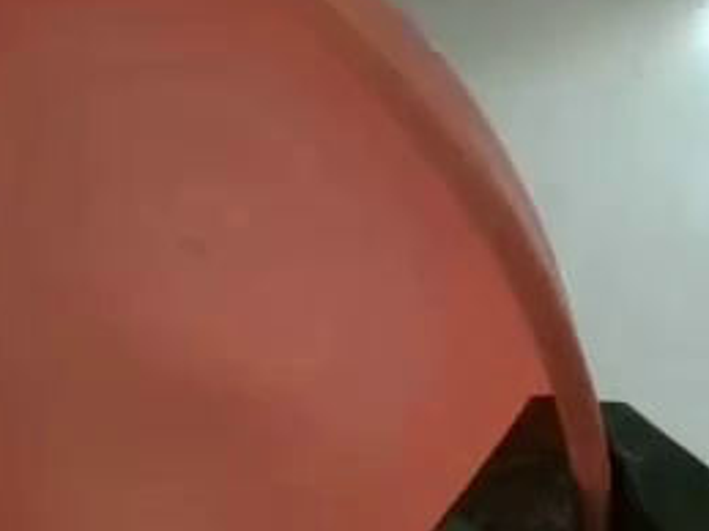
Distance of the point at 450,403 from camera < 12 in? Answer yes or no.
Yes

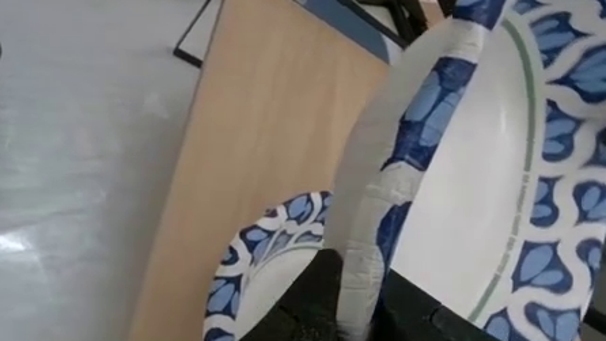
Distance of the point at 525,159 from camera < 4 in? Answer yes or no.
No

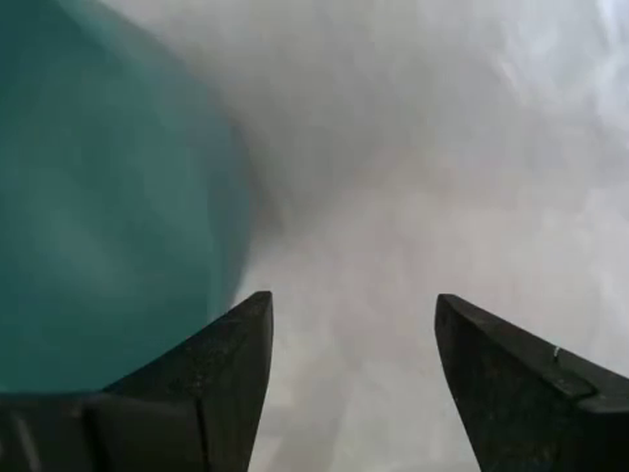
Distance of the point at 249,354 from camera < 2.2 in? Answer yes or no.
No

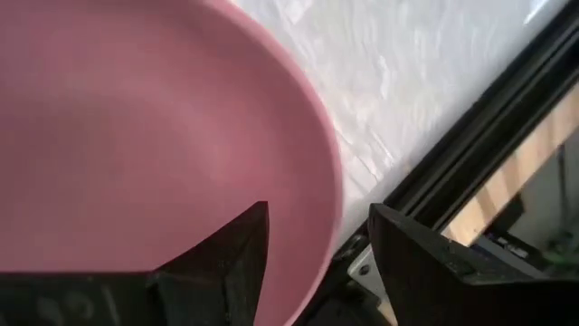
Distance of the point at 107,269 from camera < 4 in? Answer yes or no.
No

